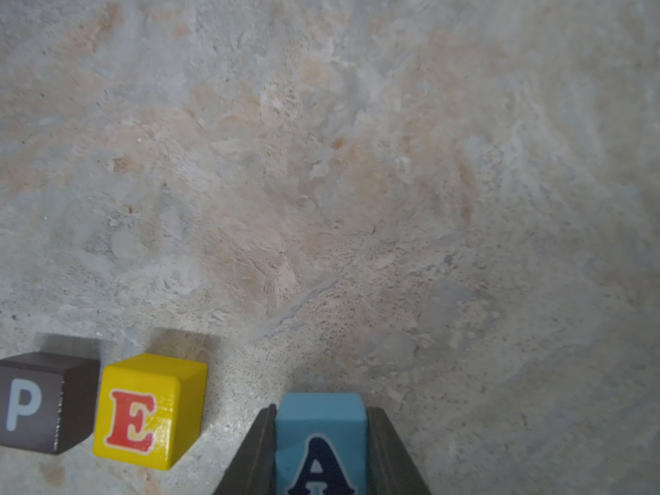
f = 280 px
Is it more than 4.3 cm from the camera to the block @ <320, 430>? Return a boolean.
True
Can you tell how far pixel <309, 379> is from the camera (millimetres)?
Roughly 106 mm.
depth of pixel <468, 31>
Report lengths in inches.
Roughly 4.6 in.
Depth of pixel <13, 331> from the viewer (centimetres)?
Roughly 11.7 cm.
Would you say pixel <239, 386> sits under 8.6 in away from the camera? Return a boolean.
True
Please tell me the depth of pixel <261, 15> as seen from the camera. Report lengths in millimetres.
Roughly 123 mm.
